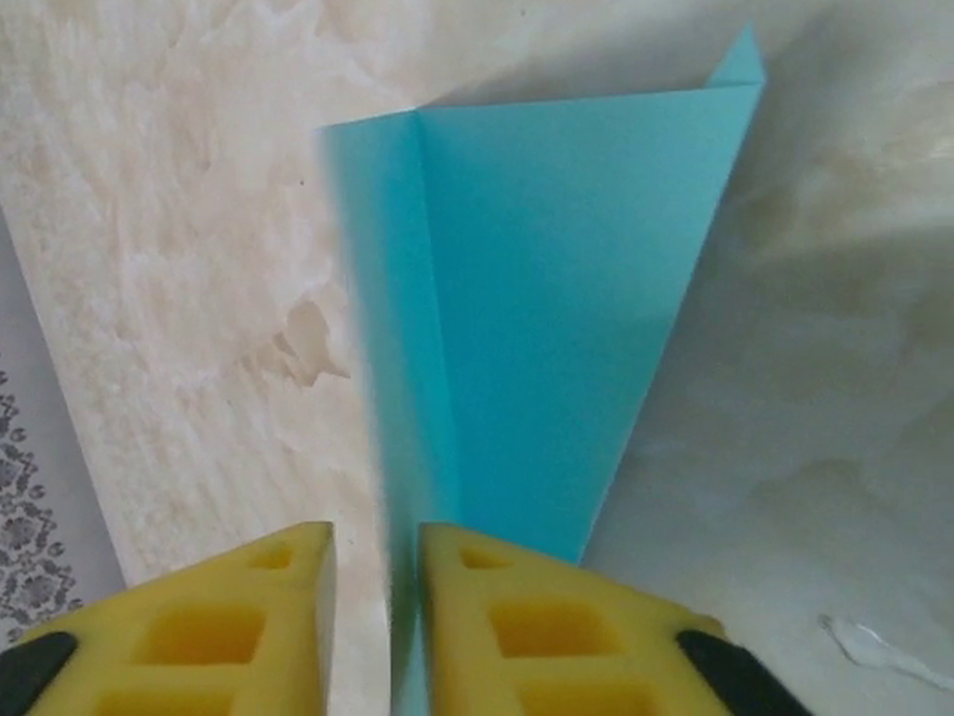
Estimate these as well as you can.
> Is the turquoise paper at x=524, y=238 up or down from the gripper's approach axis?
You'd move up.
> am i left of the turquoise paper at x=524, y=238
yes
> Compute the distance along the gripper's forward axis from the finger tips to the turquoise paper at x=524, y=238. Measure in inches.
2.0 in or so.
